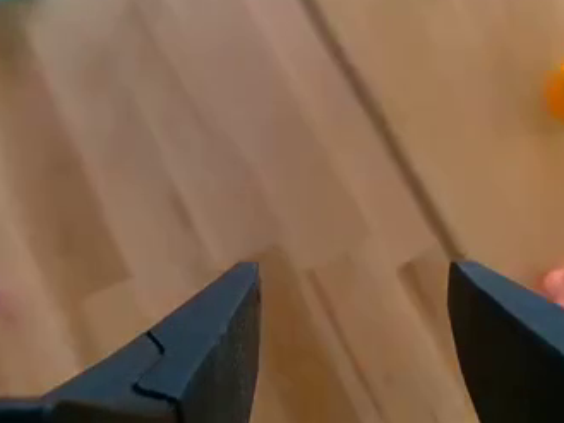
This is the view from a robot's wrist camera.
**What's the distance to the spot at (534,261) from the camera position (centimeters)?**
From the lens, the spot at (534,261) is about 17.4 cm away.

**What distance is the spot at (165,230) from the camera at (centimeters)?**
The spot at (165,230) sits 32.1 cm from the camera.

**The spot at (12,110) is how far from the camera (centimeters)?**
Relative to the camera, the spot at (12,110) sits at a depth of 33.8 cm.

